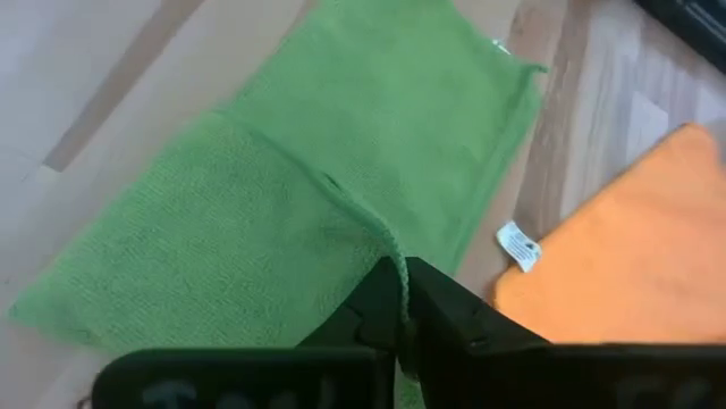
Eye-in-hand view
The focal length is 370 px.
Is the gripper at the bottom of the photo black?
Yes
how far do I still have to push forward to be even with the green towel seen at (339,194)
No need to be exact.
88 mm
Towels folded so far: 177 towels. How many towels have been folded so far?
So far, 177 towels have been folded.
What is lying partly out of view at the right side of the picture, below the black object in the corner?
It is an orange cloth with a small white tag.
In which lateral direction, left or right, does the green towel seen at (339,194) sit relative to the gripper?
left
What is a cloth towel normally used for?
It is normally used for wiping or drying things.
